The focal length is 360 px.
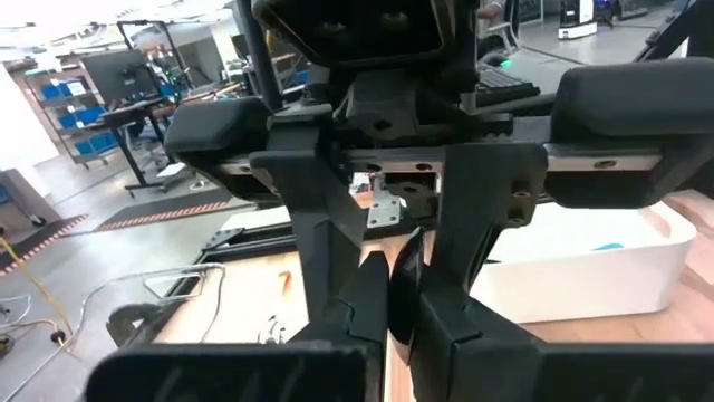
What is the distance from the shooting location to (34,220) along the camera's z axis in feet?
12.85

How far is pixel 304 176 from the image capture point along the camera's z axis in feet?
0.42

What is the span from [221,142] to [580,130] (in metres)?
0.12

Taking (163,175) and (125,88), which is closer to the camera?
(125,88)

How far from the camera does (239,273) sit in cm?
56.2

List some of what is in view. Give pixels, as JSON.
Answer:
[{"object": "spoon", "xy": [404, 256]}]

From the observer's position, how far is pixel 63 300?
96.43 inches

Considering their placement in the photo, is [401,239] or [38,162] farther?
[38,162]

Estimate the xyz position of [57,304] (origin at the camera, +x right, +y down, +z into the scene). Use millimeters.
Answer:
(-2061, 680, 2433)

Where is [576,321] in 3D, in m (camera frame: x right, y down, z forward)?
(0.205, 0.111, 0.340)

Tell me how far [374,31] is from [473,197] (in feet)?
0.19

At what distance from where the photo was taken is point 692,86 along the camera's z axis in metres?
0.09

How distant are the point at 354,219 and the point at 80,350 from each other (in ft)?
8.09

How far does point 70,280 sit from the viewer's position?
270.0 cm

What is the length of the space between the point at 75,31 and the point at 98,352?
4.50 m

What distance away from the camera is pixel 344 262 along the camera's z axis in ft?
0.45

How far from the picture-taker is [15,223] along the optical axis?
3.81 metres

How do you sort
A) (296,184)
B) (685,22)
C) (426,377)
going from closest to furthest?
(426,377) → (296,184) → (685,22)
